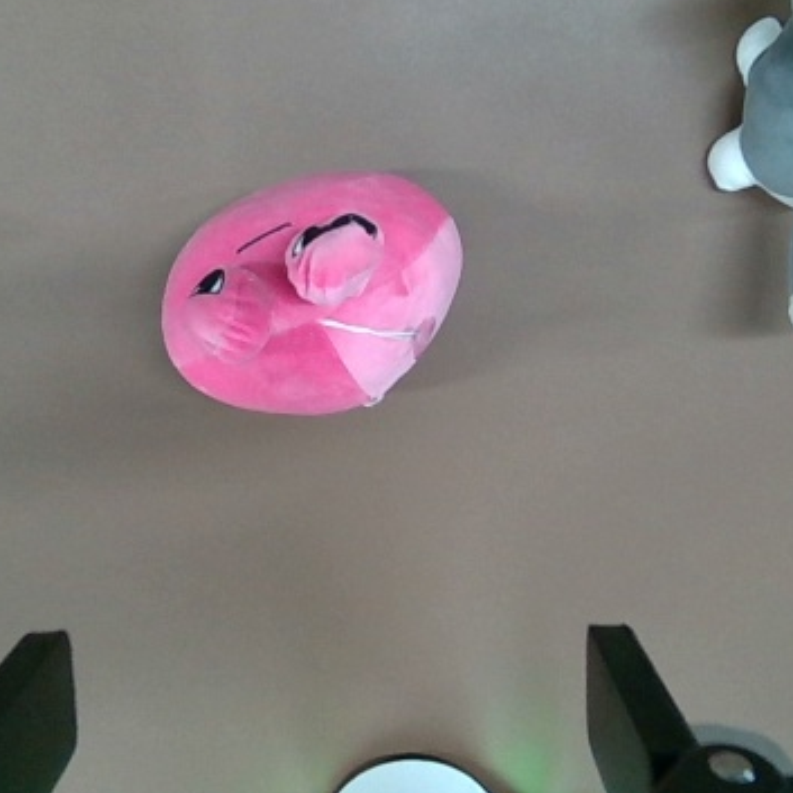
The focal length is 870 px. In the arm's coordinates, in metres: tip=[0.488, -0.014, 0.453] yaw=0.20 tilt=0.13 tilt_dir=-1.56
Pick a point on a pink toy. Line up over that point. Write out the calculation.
Pink toy: at (311, 290)
Spot straight below the gripper: (377, 296)
Error right in the image ≈ -0.031 m
Error up in the image ≈ 0.012 m
Image right, in the arm's axes = (cos(yaw), sin(yaw)) = (cos(0.20), sin(0.20)) = (0.980, 0.199)
Image up, in the arm's axes = (-sin(yaw), cos(yaw)) = (-0.199, 0.980)
Move = error right × image right + error up × image up = -0.031 × (0.980, 0.199) + 0.012 × (-0.199, 0.980) = (-0.033, 0.006) m
New position = tip + move = (0.488, -0.014) + (-0.033, 0.006) = (0.455, -0.008) m
Length of the move = √((-0.033)² + 0.006²) = 0.034 m
Already lined up (within 0.02 m)? 0.034 ≥ 0.02, so no
